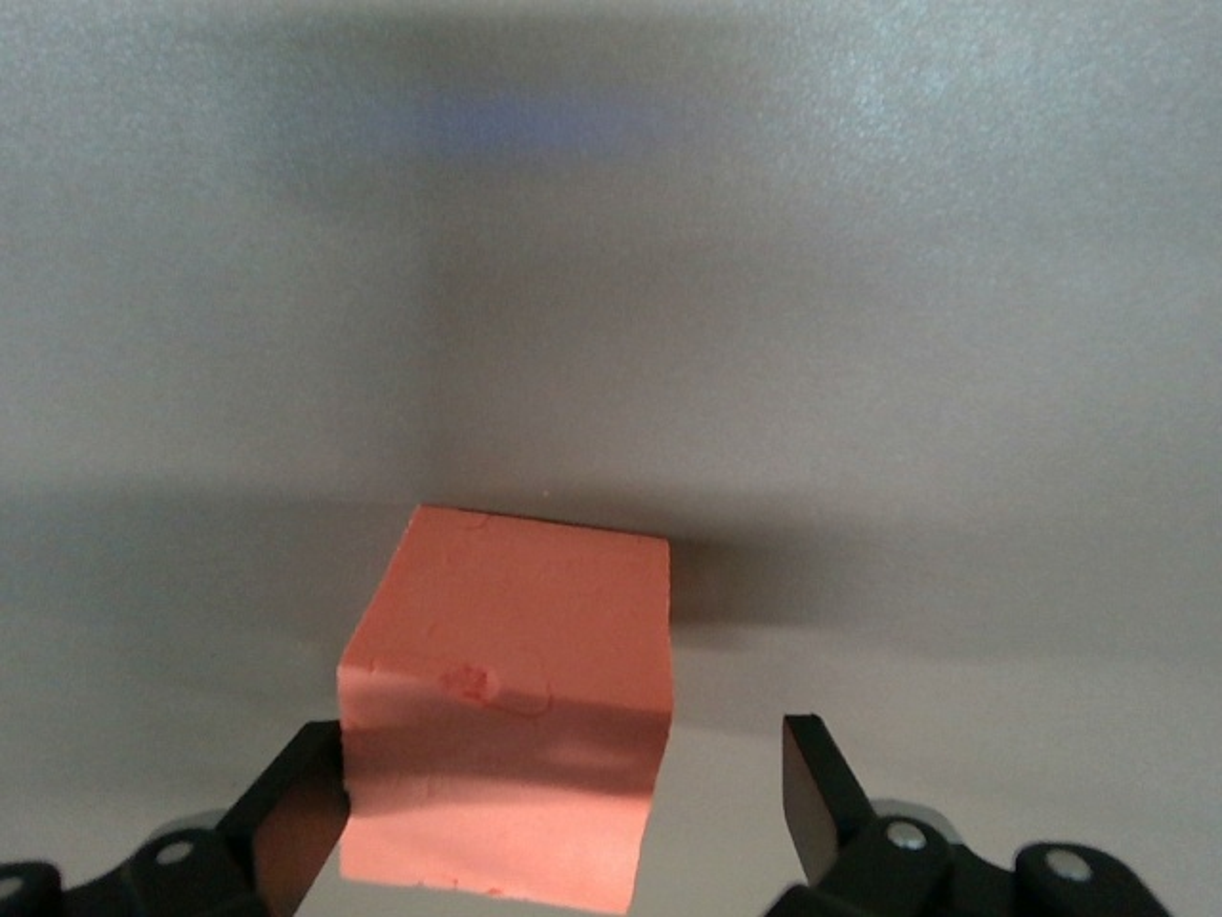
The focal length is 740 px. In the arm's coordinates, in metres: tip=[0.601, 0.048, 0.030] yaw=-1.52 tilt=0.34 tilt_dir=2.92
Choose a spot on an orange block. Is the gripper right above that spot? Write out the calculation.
Orange block: pixel (510, 713)
Spot straight below the gripper: (567, 730)
Error right in the image ≈ -0.007 m
Error up in the image ≈ 0.024 m
Image right, in the arm's axes = (cos(yaw), sin(yaw)) = (cos(-1.52), sin(-1.52)) = (0.051, -0.999)
Image up, in the arm's axes = (-sin(yaw), cos(yaw)) = (0.999, 0.051)
Move = error right × image right + error up × image up = -0.007 × (0.051, -0.999) + 0.024 × (0.999, 0.051) = (0.024, 0.008) m
Target = tip + move = (0.601, 0.048) + (0.024, 0.008) = (0.625, 0.056) m
Distance to move = √(0.024² + 0.008²) = 0.025 m
Lined up (within 0.02 m)? 0.025 ≥ 0.02, so no
